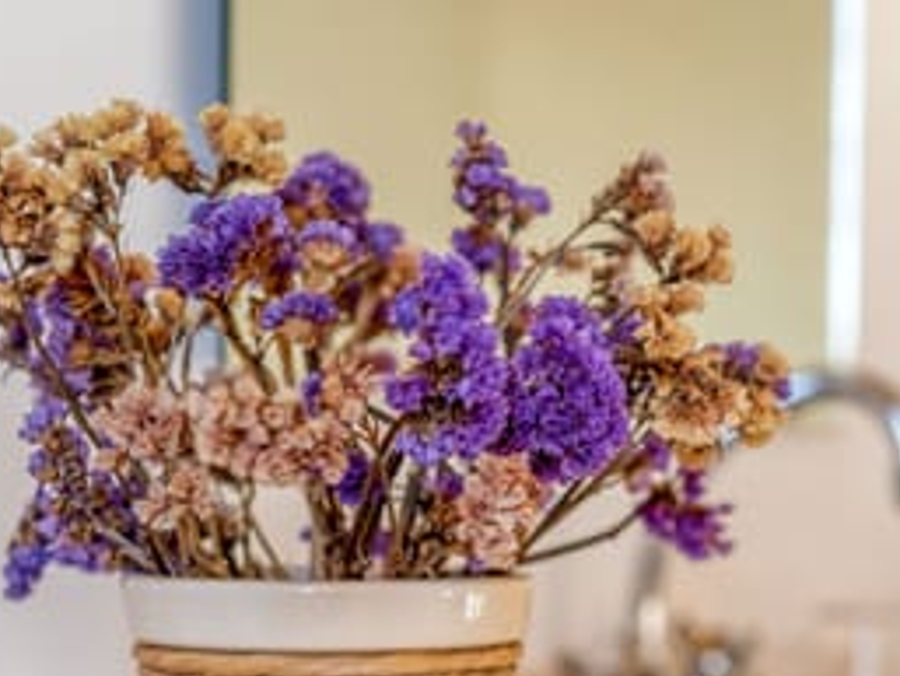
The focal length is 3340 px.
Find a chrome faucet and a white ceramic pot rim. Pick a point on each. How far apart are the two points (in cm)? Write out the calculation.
Chrome faucet: at (695, 656), depth ≈ 148.3 cm
White ceramic pot rim: at (327, 614), depth ≈ 99.3 cm
Offset across the image ≈ 11.5 cm
Depth offset = 148.3 − 99.3 = 49.0 cm
Straight-line distance = √(offset across the image² + depth offset²) = √(11.5² + 49.0²) = 50.3 cm
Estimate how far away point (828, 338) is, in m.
1.659
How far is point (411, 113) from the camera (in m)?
1.313
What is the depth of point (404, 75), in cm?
130.9
